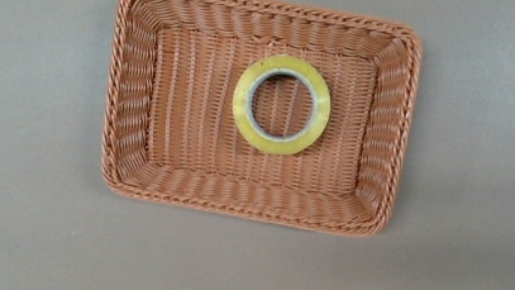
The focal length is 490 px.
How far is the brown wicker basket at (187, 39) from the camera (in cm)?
55.8
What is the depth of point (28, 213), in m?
0.647
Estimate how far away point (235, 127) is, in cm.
62.0
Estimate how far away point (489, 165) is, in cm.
61.9
